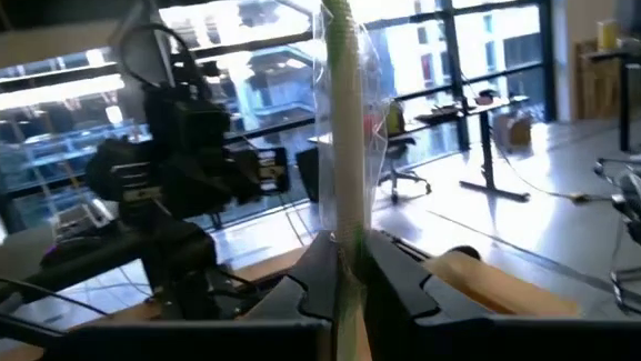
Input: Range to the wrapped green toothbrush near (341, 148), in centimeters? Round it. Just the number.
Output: 8
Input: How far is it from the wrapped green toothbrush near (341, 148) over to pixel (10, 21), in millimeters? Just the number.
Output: 3605
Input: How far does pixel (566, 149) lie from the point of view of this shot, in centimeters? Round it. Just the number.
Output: 381
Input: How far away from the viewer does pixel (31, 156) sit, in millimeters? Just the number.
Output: 2922
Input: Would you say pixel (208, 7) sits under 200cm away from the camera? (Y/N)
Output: N
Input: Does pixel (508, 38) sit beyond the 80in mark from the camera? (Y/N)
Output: Y
